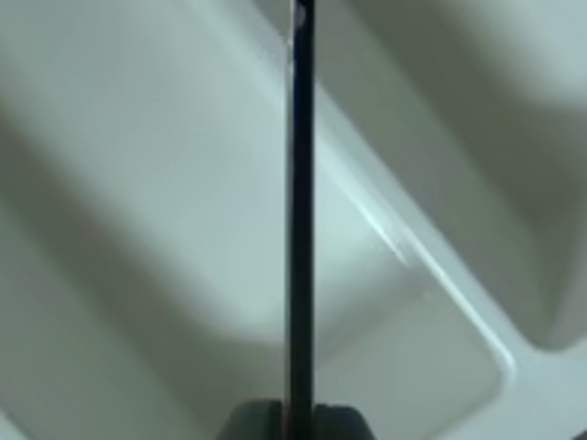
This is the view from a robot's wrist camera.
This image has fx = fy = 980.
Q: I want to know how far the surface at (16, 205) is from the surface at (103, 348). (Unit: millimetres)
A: 45mm
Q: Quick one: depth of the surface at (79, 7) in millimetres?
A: 242mm
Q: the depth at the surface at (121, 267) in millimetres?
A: 263mm
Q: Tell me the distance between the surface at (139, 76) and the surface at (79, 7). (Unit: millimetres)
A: 23mm
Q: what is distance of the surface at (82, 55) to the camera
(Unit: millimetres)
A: 246mm
